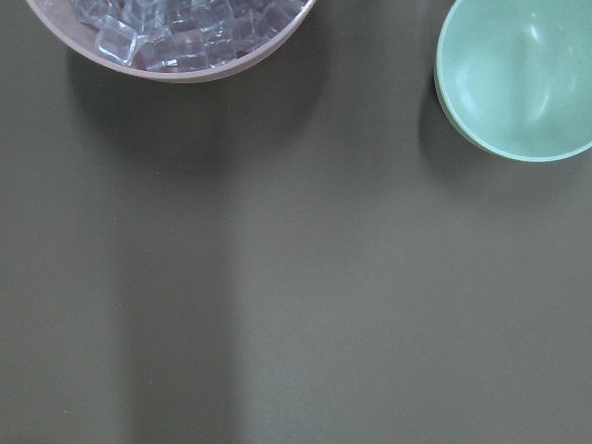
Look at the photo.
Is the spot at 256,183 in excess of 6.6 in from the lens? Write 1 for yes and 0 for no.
1
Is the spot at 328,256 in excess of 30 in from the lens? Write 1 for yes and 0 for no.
0
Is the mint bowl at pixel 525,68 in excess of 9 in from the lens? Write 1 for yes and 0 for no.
1
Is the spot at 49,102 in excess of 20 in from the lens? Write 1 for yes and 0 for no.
0
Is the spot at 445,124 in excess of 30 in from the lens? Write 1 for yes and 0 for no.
0
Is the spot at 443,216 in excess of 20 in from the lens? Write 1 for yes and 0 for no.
0
